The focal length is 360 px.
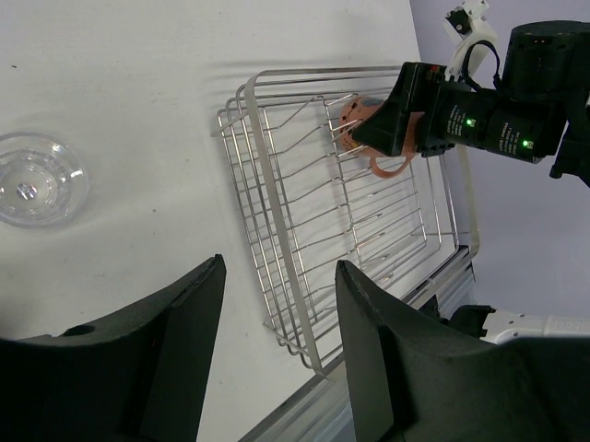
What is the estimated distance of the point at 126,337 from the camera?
0.225 ft

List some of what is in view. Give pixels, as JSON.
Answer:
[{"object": "glass", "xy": [38, 180]}]

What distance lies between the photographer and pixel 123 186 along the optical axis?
0.34 meters

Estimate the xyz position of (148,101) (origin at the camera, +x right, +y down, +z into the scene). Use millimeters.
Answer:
(-143, -121, 355)

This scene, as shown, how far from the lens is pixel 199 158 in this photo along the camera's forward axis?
39.0 centimetres

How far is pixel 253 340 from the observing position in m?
0.43

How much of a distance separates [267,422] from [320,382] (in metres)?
0.09

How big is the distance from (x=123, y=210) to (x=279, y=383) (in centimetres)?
28.5

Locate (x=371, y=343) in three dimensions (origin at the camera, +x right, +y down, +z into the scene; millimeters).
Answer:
(18, 28, 83)

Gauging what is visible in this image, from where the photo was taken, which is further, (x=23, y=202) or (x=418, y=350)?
(x=23, y=202)

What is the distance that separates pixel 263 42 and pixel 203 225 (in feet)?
0.80

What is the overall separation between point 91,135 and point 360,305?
12.41 inches

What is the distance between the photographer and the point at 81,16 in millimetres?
317

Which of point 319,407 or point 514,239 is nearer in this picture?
point 319,407

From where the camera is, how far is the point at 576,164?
30.8 cm

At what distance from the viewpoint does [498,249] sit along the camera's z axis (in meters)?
0.78

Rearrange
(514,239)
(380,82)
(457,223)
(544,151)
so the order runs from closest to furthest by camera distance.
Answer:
(544,151) → (380,82) → (514,239) → (457,223)

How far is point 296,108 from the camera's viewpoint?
48.5 cm
